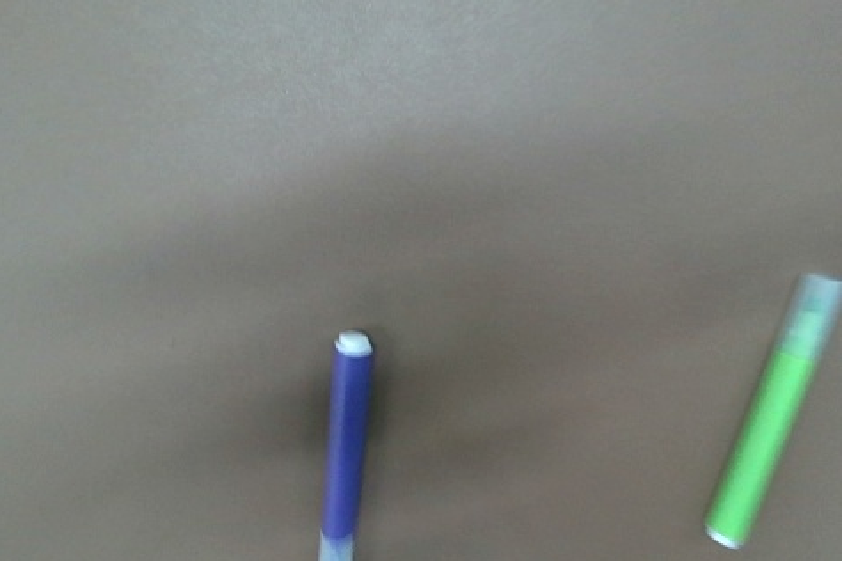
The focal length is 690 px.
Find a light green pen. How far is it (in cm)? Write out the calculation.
Pixel: (809, 323)
Edge pixels: (721, 542), (826, 278)
Size in pixels = sqrt((826 - 721)**2 + (542 - 278)**2) = 284 px
Physical size ~ 13.0 cm
Depth = focal length * physical size / size in pixels = 690 * 13.0 / 284 = 31.6 cm
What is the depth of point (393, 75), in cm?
25.5
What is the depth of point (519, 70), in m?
0.26
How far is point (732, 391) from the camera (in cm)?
30.8
